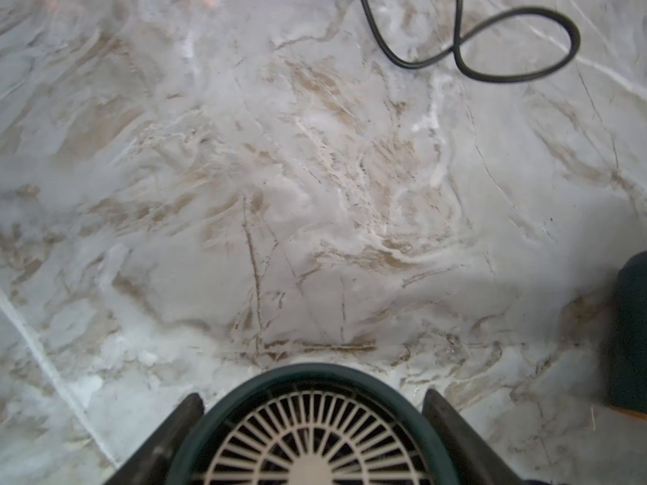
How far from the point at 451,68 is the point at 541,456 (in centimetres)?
29.7

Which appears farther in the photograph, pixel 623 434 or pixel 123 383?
pixel 623 434

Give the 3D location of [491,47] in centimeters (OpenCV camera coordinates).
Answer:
(15.2, -16.5, 26.0)

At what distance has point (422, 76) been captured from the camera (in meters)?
0.242

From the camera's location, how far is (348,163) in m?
0.216

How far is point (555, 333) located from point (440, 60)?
0.233 m

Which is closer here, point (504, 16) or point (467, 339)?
point (467, 339)

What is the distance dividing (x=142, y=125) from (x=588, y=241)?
0.367 metres

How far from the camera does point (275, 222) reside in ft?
0.649

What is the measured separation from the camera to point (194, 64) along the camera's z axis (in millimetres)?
209

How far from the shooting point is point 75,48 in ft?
0.641

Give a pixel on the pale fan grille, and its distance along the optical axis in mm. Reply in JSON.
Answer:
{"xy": [312, 436], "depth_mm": 68}

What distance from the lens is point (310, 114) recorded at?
21.8cm

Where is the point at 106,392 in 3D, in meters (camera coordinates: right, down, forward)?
(-0.136, 0.088, 0.161)

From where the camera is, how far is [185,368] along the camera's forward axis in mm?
171

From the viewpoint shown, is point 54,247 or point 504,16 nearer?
point 54,247

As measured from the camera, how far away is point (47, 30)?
195 mm

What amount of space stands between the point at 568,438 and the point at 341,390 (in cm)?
24.3
